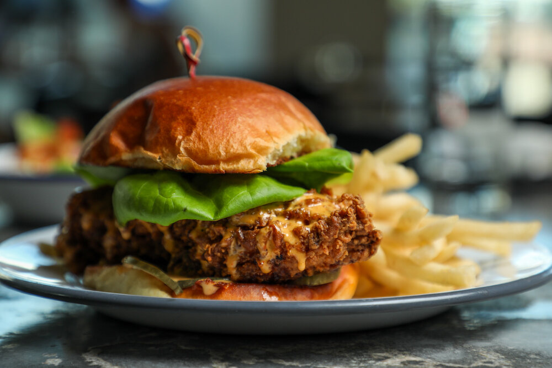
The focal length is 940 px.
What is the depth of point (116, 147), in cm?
40.7
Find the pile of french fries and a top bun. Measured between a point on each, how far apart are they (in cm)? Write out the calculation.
Pile of french fries: at (419, 230), depth ≈ 41.5 cm
Top bun: at (205, 127), depth ≈ 38.9 cm
Difference across the image ≈ 10.2 cm
Depth difference = 41.5 - 38.9 = 2.6 cm
Total distance = √(difference across the image² + depth difference²) = √(10.2² + 2.6²) = 10.5 cm
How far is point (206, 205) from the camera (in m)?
0.377
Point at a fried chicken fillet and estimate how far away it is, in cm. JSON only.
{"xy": [226, 240], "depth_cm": 38.0}
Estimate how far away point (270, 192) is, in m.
0.382
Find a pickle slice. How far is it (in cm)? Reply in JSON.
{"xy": [152, 272], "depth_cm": 38.6}
